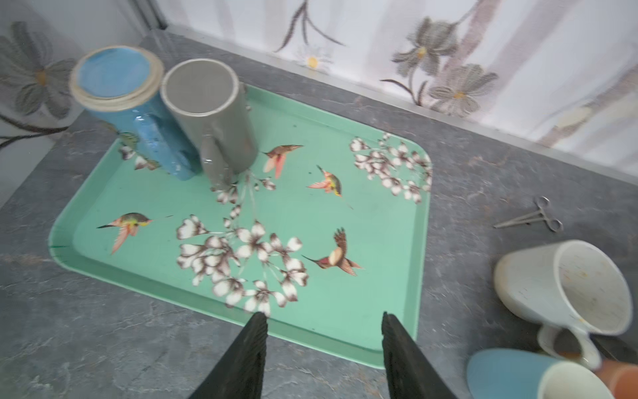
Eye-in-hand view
If the grey mug near (202, 92) is tapped gently on its left side as the camera sees it, so it shifts a bit, are the white mug near (557, 291) and the grey mug near (202, 92) further apart or closer together afterwards? Format: JSON -> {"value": "closer together"}
To crop this photo so the white mug near (557, 291) stays in but the grey mug near (202, 92) is cut off, which side should I trim from, right or left? Format: JSON -> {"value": "left"}
In pixel coordinates with the origin at the top-left and y increasing downward, which has the larger y value: the white mug near (557, 291) or the grey mug near (202, 92)? Format: JSON -> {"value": "the white mug"}
